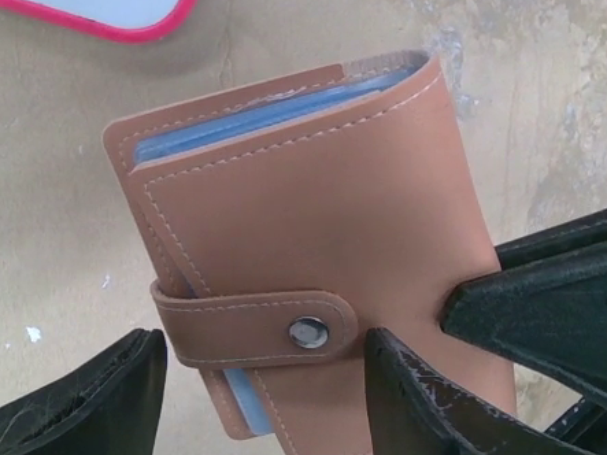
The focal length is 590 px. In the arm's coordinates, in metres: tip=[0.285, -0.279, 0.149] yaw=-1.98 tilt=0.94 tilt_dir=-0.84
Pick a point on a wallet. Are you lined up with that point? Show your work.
Wallet: pixel (295, 176)
Going straight down, the gripper lands at: (263, 342)
Offset right in the picture ≈ -0.006 m (as if seen from straight overhead; perspective puts the point's pixel right of the landing spot)
Offset up in the picture ≈ 0.039 m
Picture right, in the arm's axes = (cos(yaw), sin(yaw)) = (cos(-1.98), sin(-1.98)) = (-0.398, -0.917)
Picture up, in the arm's axes = (-sin(yaw), cos(yaw)) = (0.917, -0.398)
Move = offset right * picture right + offset up * picture up = -0.006 * (-0.398, -0.917) + 0.039 * (0.917, -0.398) = (0.038, -0.010) m
Target = tip + move = (0.285, -0.279) + (0.038, -0.010) = (0.323, -0.289) m
Length of the move = sqrt(0.038^2 + (-0.010)^2) = 0.039 m
Lined up (within 0.02 m)? 0.039 >= 0.02, so no
